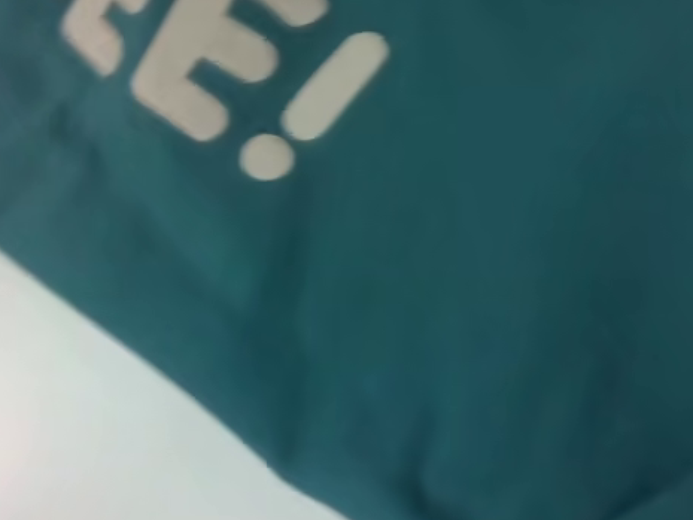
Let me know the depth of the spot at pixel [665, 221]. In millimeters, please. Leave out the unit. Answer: 218
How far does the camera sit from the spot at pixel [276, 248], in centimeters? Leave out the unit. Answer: 24.4
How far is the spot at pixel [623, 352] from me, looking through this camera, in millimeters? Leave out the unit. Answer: 217
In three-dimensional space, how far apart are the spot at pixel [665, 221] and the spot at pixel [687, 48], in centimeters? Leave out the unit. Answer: 4.3
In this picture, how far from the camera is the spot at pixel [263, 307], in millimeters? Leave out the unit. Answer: 243
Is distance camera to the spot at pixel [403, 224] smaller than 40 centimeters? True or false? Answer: True
